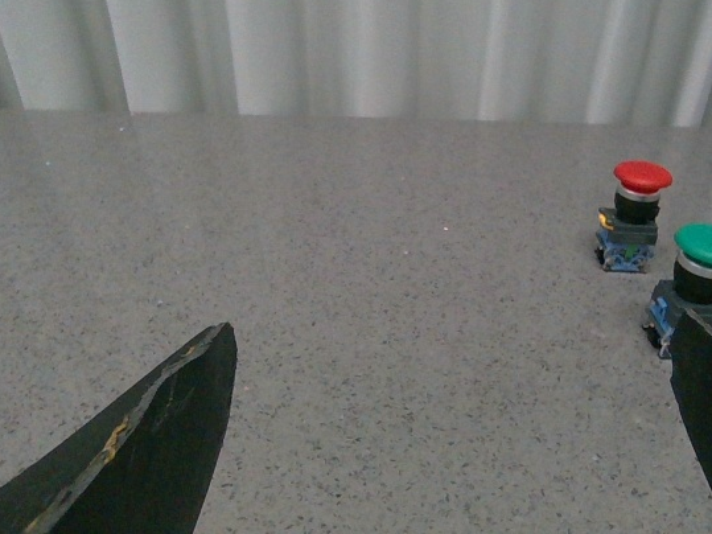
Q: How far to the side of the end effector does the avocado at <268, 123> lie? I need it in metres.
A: No avocado in view, so I can't say.
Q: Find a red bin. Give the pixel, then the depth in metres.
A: I can't see the red bin here.
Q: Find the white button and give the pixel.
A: I don't see any white button in this image.
